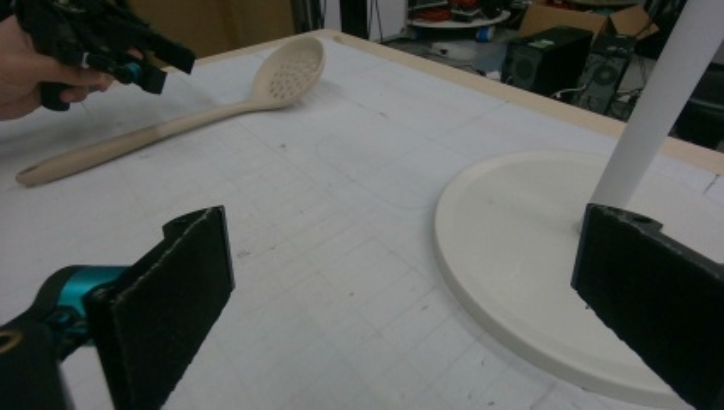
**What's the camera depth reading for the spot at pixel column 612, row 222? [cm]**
Roughly 7.8 cm.

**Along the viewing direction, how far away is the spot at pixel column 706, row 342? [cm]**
Somewhere near 6.2 cm.

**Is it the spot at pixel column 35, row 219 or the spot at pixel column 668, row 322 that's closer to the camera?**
The spot at pixel column 668, row 322 is closer to the camera.

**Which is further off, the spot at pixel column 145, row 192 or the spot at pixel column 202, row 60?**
I'd go with the spot at pixel column 202, row 60.

